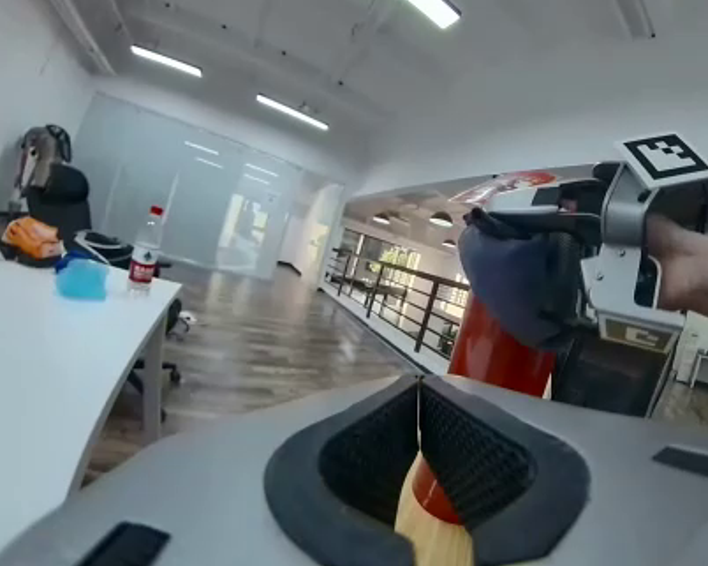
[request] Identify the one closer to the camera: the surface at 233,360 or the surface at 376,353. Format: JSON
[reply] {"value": "surface at 233,360"}
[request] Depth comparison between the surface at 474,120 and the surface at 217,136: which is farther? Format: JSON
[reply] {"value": "surface at 217,136"}
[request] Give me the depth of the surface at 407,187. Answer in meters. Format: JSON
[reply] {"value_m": 3.72}
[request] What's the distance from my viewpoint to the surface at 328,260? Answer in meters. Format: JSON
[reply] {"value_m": 5.60}
